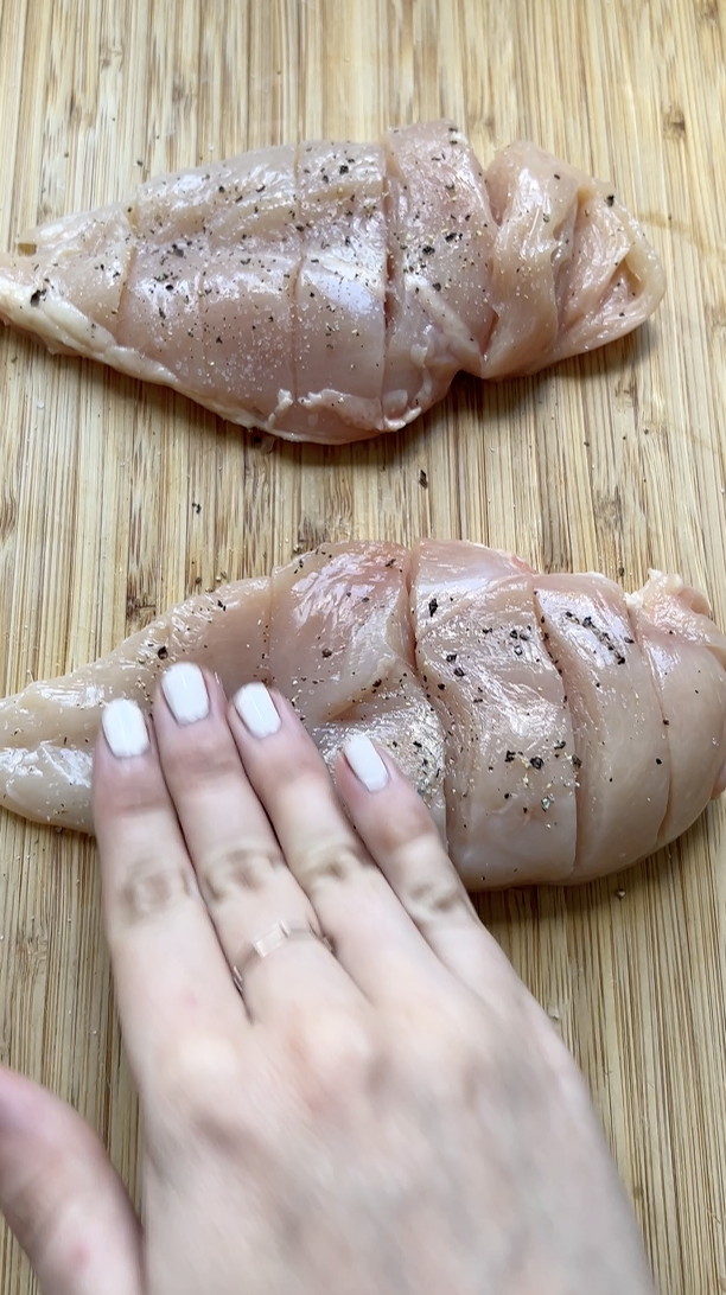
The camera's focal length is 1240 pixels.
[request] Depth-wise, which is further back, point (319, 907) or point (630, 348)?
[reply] Point (630, 348).
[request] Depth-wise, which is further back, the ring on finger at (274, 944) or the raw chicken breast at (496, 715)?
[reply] The raw chicken breast.
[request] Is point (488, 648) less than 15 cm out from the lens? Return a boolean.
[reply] False
